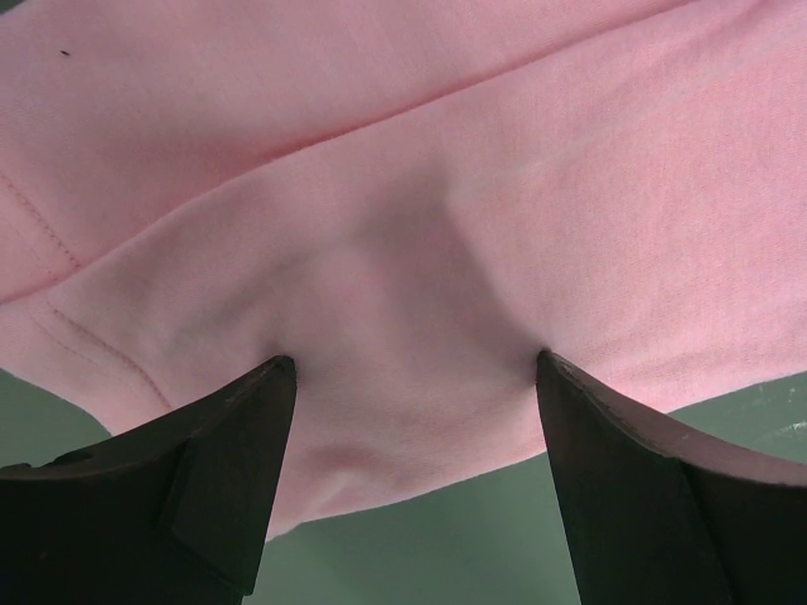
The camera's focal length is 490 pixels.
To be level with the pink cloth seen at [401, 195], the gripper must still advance 2 centimeters.
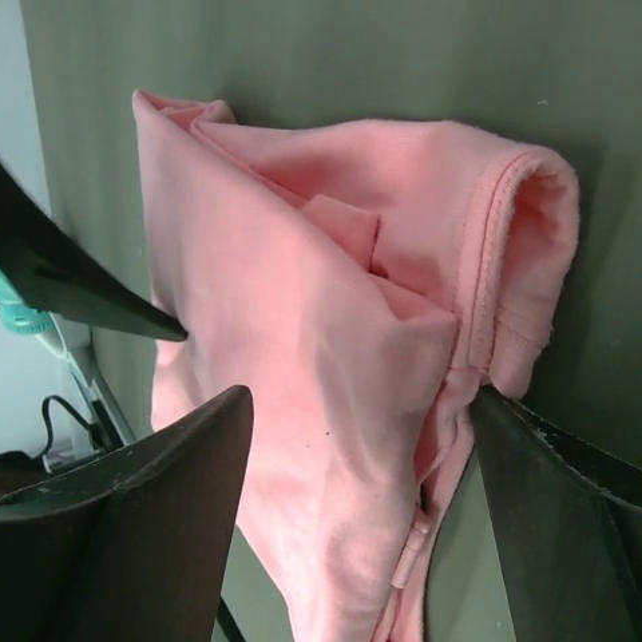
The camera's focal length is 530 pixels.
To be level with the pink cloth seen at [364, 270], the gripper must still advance 2 centimeters.
